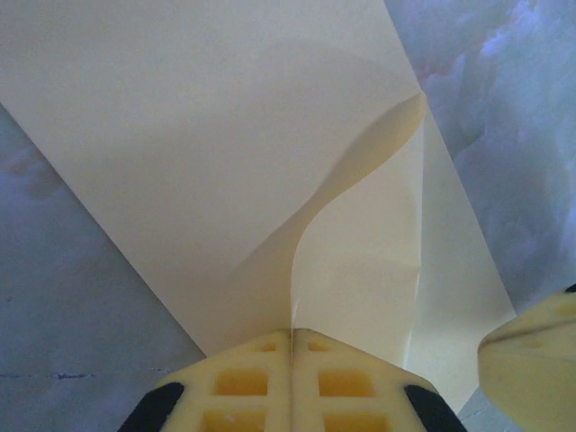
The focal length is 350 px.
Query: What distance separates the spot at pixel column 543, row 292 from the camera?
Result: Maybe 5.9 in.
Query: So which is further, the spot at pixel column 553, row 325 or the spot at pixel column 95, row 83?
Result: The spot at pixel column 553, row 325 is more distant.
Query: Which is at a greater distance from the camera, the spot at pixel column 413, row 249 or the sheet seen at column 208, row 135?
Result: The spot at pixel column 413, row 249 is deeper.
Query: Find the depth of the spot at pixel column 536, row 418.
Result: Estimated at 3.4 in.
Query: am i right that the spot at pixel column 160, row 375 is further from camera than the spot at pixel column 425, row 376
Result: No.
